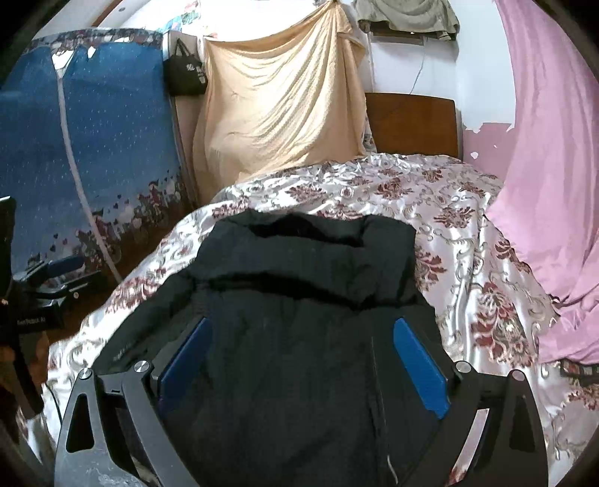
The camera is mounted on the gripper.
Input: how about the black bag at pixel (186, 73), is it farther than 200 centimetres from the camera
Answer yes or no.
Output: No
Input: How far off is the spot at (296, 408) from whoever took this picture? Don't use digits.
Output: Twenty centimetres
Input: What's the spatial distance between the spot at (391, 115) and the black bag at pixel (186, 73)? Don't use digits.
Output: One hundred forty-four centimetres
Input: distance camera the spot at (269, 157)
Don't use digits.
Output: One hundred twenty-seven centimetres
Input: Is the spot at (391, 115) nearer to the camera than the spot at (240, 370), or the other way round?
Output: The spot at (240, 370)
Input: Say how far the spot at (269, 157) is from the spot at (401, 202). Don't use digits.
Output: Eighty-four centimetres
